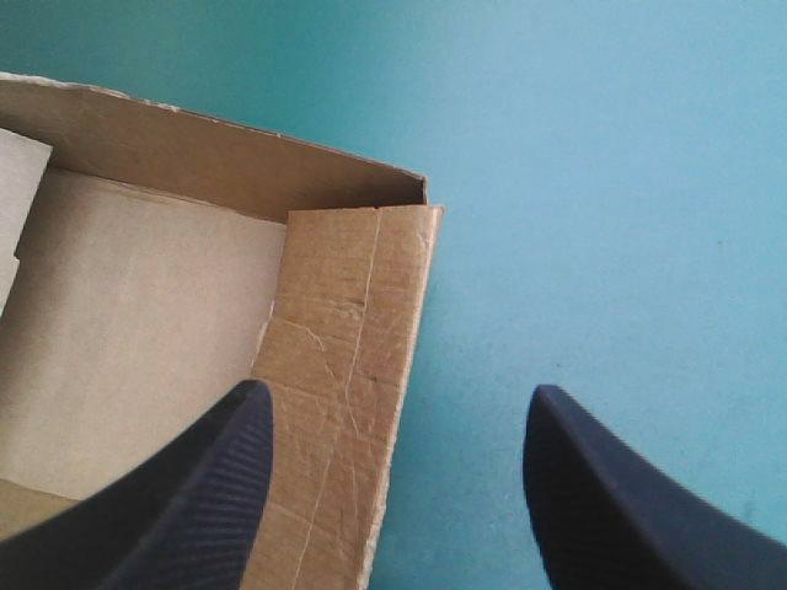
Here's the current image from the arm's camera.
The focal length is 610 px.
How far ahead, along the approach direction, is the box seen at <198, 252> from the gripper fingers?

approx. 223 mm

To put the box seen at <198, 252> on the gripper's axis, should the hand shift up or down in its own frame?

down

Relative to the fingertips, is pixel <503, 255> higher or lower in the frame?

higher

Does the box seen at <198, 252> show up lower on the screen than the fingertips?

no

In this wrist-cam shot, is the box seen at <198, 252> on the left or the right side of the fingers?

left

